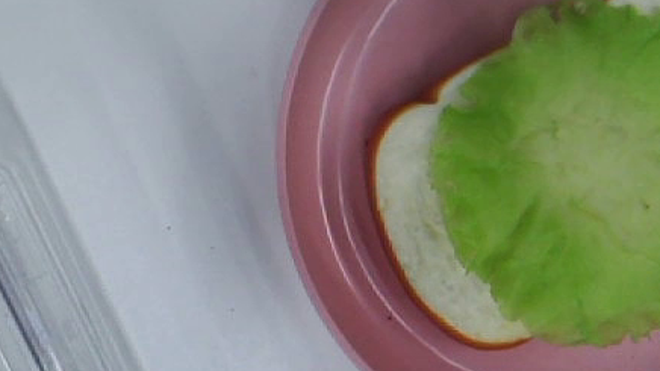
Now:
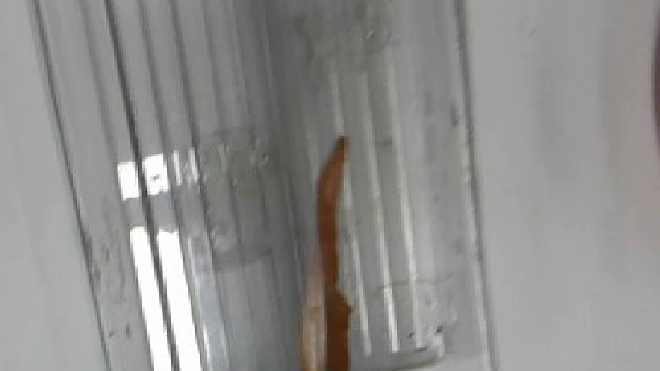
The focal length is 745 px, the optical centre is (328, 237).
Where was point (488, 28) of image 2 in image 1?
[126, 231]
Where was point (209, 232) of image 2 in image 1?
out of view
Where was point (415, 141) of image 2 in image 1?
[88, 358]
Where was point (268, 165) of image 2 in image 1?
out of view
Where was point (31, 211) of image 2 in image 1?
out of view
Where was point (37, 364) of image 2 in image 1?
out of view
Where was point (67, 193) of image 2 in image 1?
out of view
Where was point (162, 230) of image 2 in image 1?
out of view
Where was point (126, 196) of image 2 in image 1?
out of view
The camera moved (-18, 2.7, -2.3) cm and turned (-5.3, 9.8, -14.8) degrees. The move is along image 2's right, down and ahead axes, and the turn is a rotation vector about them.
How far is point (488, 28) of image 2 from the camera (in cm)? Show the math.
Same point in image 1: (126, 231)
Lens distortion: small
Corrected for the turn = (126, 231) rotated by (5.3, -9.8, 14.8) degrees = (-2, 87)
Disparity in x = -2 − 488 = -490 px
Pixels from centre = -2 − 328 = -330 px
Depth = (focal length × move right − pixels from centre × move ahead) / disparity = (745 × (-18) − (-330) × (-2.3)) / (-490) = (-13410 − 759) / (-490) = -14169 / (-490) = 28.9 cm
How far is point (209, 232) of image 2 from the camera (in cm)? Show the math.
Same point in image 1: out of view, so can't triangulate
Depth ≈ 29.1 cm
